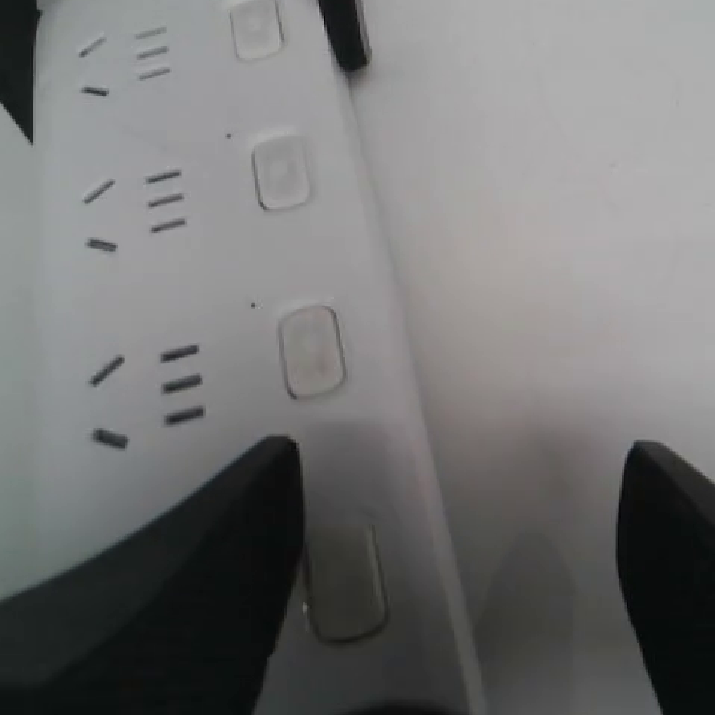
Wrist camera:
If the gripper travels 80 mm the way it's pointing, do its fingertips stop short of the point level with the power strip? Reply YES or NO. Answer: NO
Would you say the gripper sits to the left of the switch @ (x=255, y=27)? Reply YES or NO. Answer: NO
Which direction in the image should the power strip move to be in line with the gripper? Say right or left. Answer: Right
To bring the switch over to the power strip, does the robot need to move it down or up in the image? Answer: Down
